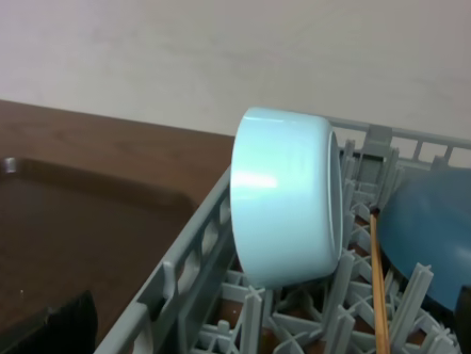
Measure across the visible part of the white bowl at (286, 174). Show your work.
Real span ≈ 10.0 cm
Edge pixels: (283, 111), (289, 284)
Span in the image = √((289 - 283)² + (284 - 111)²) = 173 px
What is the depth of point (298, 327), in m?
0.277
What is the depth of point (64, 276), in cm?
30.6
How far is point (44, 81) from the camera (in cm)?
63.9
